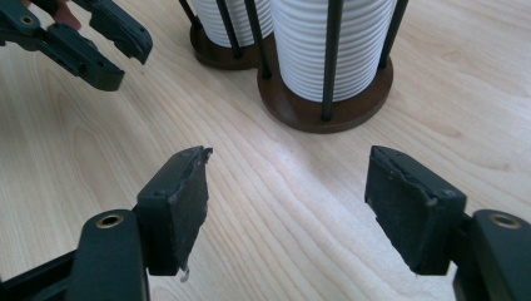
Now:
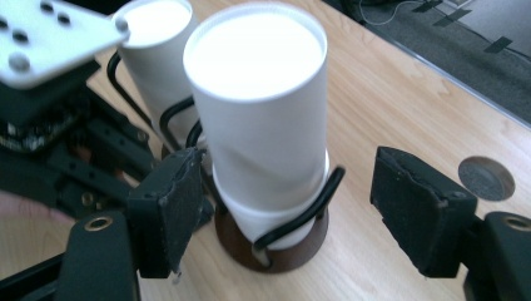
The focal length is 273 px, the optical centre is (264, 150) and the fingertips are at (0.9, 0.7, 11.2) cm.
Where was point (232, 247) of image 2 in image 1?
[284, 113]
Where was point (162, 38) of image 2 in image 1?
out of view
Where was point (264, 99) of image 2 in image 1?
out of view
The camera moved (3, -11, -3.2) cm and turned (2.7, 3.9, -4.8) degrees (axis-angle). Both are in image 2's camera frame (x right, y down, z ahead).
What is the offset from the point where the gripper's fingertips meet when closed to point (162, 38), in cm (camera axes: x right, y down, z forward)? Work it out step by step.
Match in image 1: out of view, so can't triangulate
Estimated depth ~ 16.2 cm
Right of the camera = (x - centre x) * depth / focal length = (162 - 264) * 16.2 / 273 = -6.1 cm
Down from the camera = (y - centre y) * depth / focal length = (38 - 150) * 16.2 / 273 = -6.6 cm
From the fingertips = (right, down, depth) - fingertips = (-6.1, -6.6, 16.2) - (0.9, 0.7, 11.2) = (-7.0, -7.3, 5.0) cm
Between the fingers? no
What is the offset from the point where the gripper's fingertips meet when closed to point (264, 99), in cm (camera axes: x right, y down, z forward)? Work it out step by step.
Match in image 1: out of view, so can't triangulate
Estimated depth ~ 10.5 cm
Right of the camera = (x - centre x) * depth / focal length = (264 - 264) * 10.5 / 273 = 0.0 cm
Down from the camera = (y - centre y) * depth / focal length = (99 - 150) * 10.5 / 273 = -2.0 cm
From the fingertips = (right, down, depth) - fingertips = (0.0, -2.0, 10.5) - (0.9, 0.7, 11.2) = (-0.9, -2.7, -0.7) cm
Between the fingers? no
